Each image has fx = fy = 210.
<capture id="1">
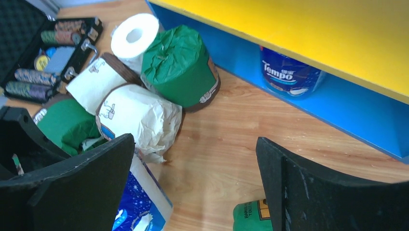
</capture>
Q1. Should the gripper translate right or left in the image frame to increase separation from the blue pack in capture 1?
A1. Left.

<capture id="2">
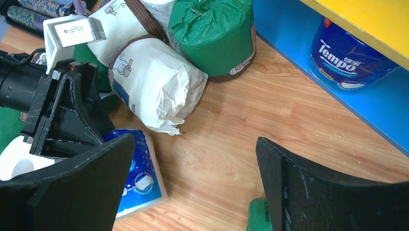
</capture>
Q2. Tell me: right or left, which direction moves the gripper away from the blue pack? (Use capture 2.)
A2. Left.

